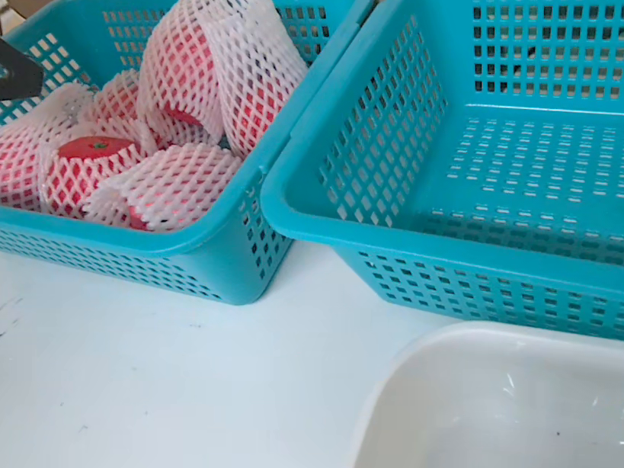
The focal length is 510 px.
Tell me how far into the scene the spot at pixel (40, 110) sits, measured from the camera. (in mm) 446 millimetres
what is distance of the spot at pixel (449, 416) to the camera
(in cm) 25.9 centimetres
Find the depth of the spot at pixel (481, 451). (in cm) 24.7 centimetres
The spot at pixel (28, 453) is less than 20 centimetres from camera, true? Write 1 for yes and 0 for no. 0
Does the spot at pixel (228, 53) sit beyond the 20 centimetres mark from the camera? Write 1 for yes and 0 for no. 1
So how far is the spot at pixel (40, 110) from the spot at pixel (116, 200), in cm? 15.7 centimetres
